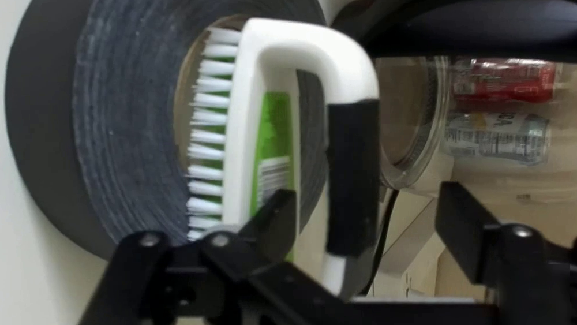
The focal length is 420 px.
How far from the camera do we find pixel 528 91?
465 millimetres

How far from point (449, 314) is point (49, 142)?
12.5 cm

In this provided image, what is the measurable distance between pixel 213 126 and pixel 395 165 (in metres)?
0.212

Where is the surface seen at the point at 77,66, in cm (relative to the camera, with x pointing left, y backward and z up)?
(6.2, -12.2, 2.8)

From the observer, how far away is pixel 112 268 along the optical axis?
104mm

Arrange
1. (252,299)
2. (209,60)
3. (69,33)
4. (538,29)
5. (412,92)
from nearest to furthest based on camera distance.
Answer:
(252,299)
(69,33)
(209,60)
(538,29)
(412,92)

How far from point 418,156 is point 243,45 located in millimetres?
269

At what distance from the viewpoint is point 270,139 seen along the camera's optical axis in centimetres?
16.6

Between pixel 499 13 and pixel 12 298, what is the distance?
0.258 meters

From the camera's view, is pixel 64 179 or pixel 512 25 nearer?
pixel 64 179

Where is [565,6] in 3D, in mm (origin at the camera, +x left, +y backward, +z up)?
(-136, -210, 77)

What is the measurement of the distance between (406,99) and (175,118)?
25.7 cm

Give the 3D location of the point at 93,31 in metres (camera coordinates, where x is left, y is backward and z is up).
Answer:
(0.058, -0.124, 0.039)

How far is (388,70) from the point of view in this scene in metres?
0.310

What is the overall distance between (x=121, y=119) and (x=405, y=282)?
365 millimetres

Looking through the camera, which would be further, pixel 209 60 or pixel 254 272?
pixel 209 60

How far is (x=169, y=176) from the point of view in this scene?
15.3 cm

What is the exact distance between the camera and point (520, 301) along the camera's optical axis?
0.288ft

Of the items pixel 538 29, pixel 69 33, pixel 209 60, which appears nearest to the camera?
pixel 69 33

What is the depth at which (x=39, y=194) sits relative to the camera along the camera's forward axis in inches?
6.02

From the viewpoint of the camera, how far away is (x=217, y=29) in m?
0.158

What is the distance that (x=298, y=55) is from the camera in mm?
144
